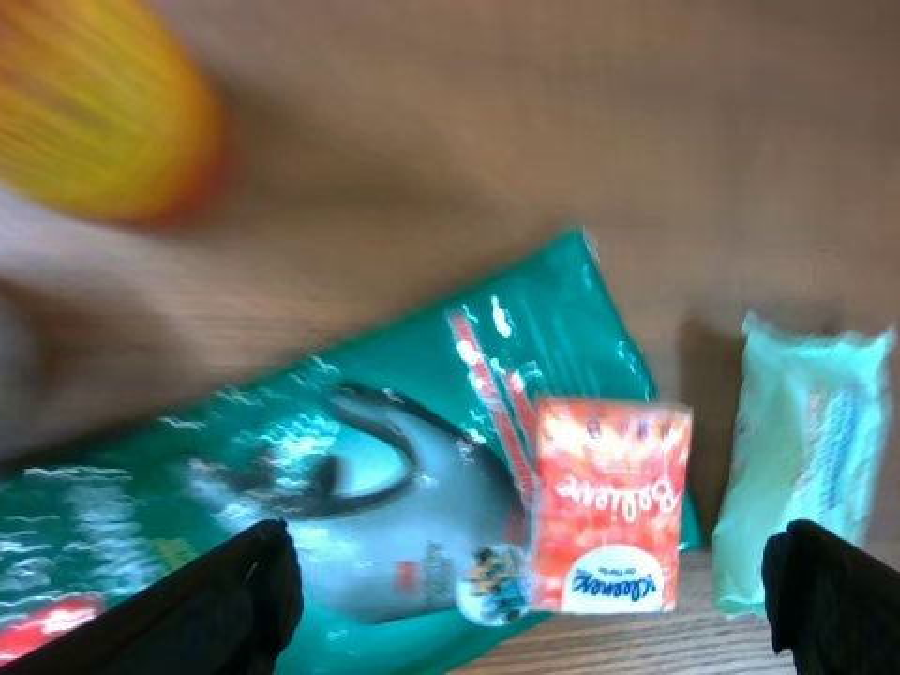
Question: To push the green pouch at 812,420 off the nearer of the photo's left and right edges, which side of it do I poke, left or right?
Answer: Left

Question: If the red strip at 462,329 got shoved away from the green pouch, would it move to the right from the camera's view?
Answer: No

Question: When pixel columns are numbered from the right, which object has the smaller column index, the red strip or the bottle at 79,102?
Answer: The red strip

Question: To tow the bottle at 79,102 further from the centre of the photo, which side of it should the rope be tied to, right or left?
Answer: Left

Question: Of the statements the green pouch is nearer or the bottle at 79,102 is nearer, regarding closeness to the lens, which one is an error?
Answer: The green pouch is nearer

